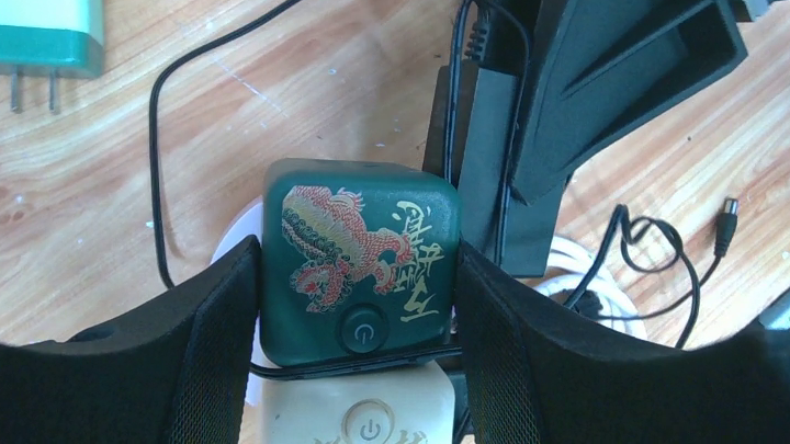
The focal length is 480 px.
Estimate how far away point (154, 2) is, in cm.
19.8
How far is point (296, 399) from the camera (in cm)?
13.4
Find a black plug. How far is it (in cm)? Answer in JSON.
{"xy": [728, 219], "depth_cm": 26.6}
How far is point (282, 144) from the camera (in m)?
0.213
